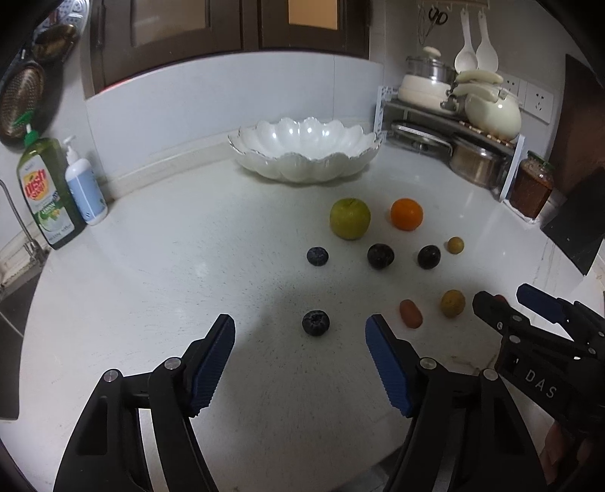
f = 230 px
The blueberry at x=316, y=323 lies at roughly 0.181 metres from the camera.
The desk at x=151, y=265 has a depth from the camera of 0.245 metres.
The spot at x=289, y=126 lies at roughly 0.483 metres from the camera.
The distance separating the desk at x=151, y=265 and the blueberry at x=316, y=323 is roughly 0.211 metres.
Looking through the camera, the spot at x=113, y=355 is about 0.158 metres away.
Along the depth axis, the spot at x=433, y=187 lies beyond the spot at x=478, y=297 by 0.262 metres.
